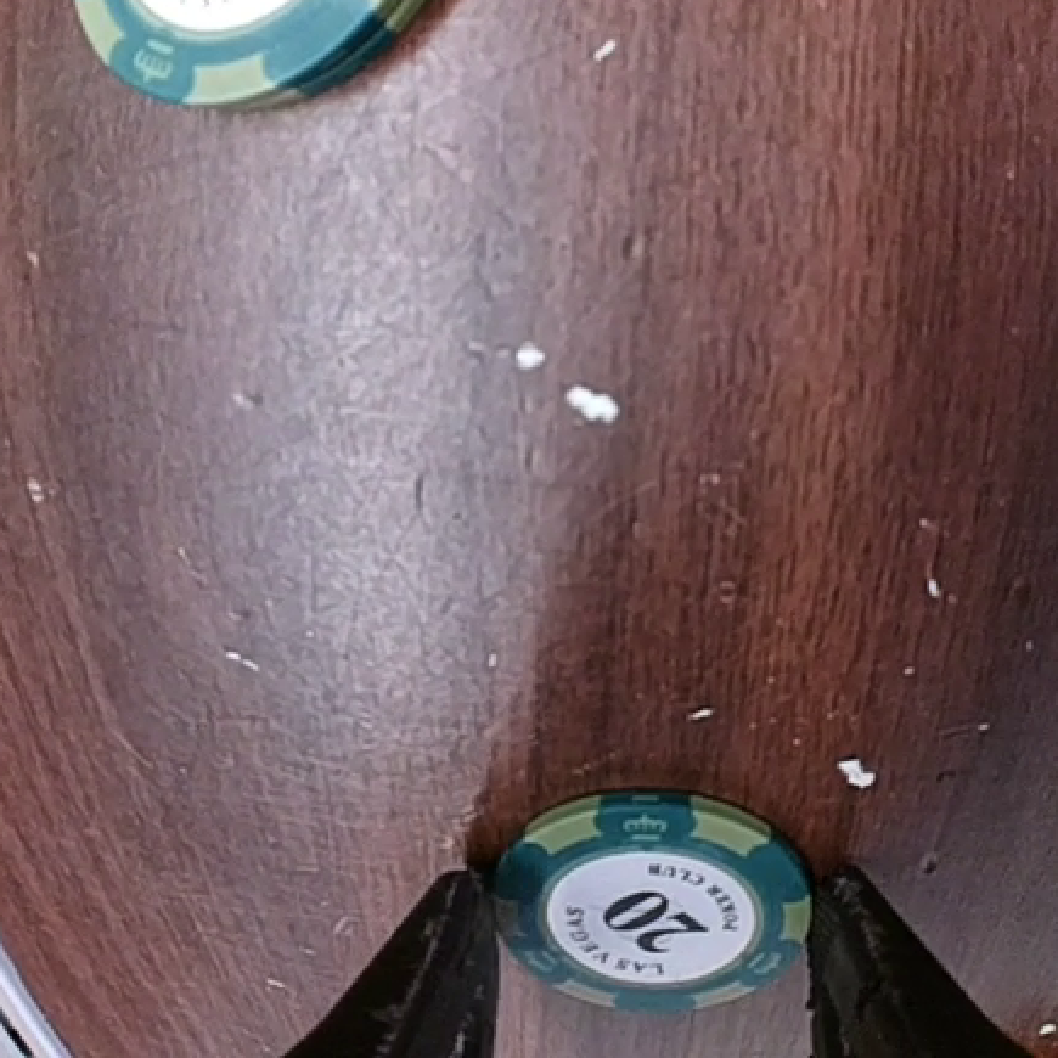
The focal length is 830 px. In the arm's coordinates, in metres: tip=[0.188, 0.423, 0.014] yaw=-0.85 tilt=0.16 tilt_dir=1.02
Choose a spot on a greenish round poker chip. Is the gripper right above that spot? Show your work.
Greenish round poker chip: pixel (660, 901)
Spot straight below the gripper: (650, 911)
Gap right in the image ≈ 0.001 m
Gap up in the image ≈ 0.004 m
Image right, in the arm's axes = (cos(yaw), sin(yaw)) = (cos(-0.85), sin(-0.85)) = (0.660, -0.751)
Image up, in the arm's axes = (-sin(yaw), cos(yaw)) = (0.751, 0.660)
Move = gap right × image right + gap up × image up = 0.001 × (0.660, -0.751) + 0.004 × (0.751, 0.660) = (0.004, 0.002) m
Target = tip + move = (0.188, 0.423) + (0.004, 0.002) = (0.192, 0.425) m
Length of the move = √(0.004² + 0.002²) = 0.004 m
Lined up (within 0.02 m)? 0.004 < 0.02, so yes
